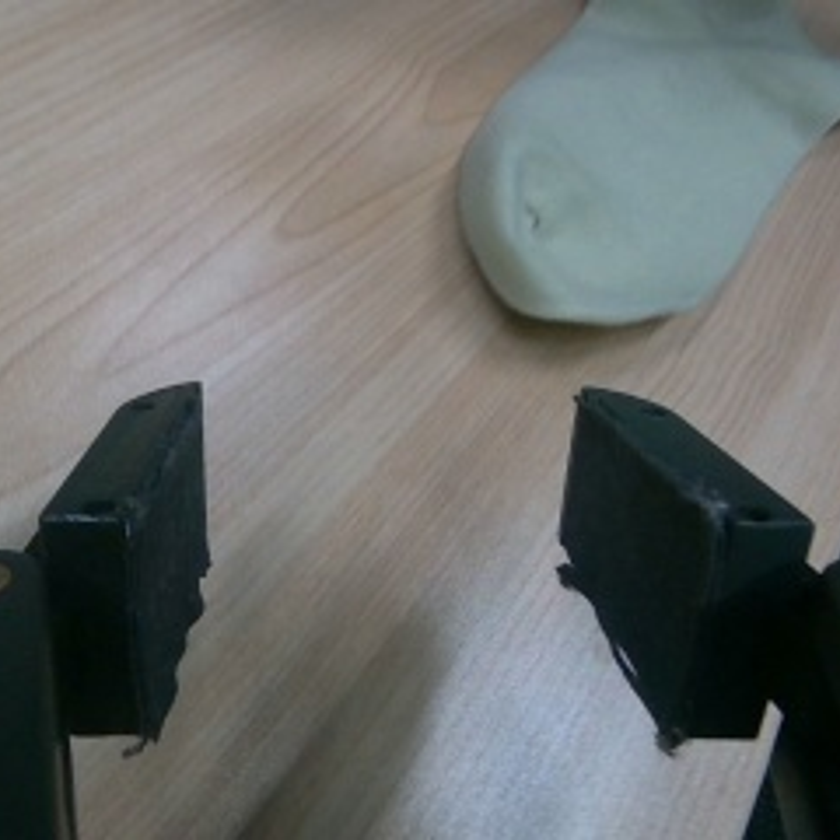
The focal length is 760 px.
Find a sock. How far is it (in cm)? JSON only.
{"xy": [642, 145], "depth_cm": 20.1}
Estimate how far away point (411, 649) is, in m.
0.119
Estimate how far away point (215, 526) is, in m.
0.123
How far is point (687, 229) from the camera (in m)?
0.186
